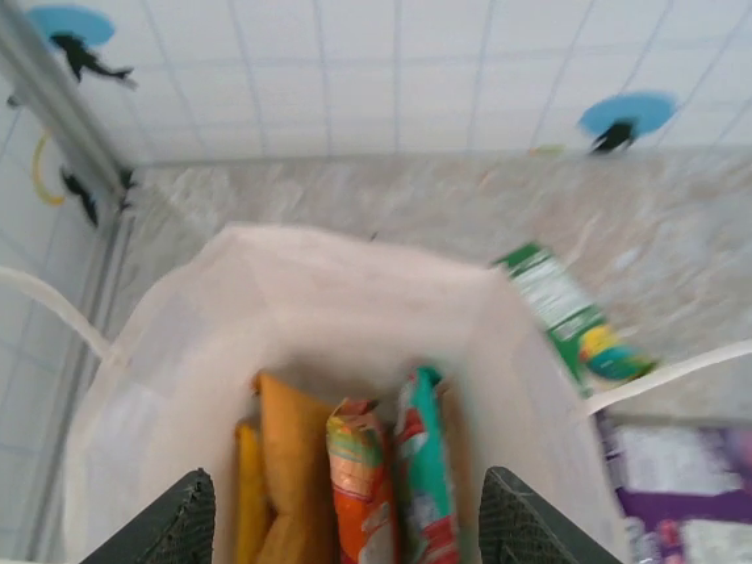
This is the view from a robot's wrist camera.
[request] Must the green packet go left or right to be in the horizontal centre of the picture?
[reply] Left.
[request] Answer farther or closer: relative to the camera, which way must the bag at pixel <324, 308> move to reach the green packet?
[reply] Farther.
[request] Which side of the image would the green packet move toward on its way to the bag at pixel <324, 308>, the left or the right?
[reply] Left.
